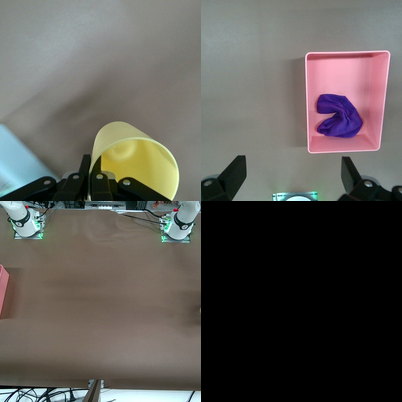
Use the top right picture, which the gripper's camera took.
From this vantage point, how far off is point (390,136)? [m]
About 0.619 m
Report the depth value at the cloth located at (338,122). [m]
About 0.552 m
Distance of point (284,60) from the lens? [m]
About 0.549 m
